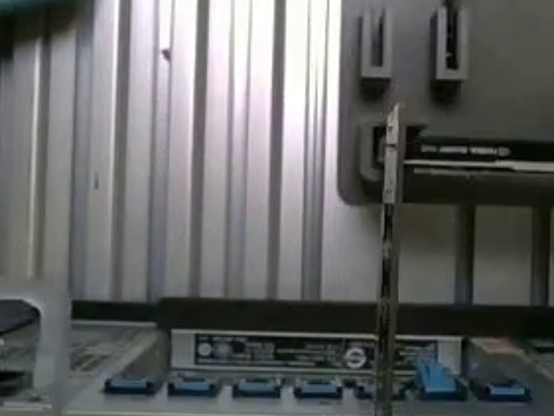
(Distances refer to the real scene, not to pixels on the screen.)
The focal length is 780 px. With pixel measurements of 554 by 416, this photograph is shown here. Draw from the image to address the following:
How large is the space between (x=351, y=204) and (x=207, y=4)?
12.7 cm

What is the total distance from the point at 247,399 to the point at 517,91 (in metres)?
0.22

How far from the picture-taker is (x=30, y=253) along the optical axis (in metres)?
0.40

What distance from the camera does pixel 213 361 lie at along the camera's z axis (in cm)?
38.5

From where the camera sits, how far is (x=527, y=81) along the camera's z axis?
38.8cm

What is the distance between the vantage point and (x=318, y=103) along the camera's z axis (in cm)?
40.0

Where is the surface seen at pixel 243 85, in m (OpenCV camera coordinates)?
(-0.017, -0.063, 0.401)

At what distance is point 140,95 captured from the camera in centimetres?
40.2

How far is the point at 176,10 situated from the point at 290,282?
5.98 inches

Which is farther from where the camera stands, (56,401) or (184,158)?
(184,158)

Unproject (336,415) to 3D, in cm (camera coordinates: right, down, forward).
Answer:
(1.8, 6.2, 23.3)

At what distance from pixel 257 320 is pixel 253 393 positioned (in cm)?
12.2

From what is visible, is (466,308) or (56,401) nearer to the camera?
(56,401)

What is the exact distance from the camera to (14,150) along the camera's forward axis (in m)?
0.40

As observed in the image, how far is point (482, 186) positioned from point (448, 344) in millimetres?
82

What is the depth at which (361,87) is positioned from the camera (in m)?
0.39

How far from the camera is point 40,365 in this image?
10.36 inches

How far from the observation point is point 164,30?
1.321 feet

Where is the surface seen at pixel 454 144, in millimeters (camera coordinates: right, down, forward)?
(74, -26, 320)

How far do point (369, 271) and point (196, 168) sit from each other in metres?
0.10
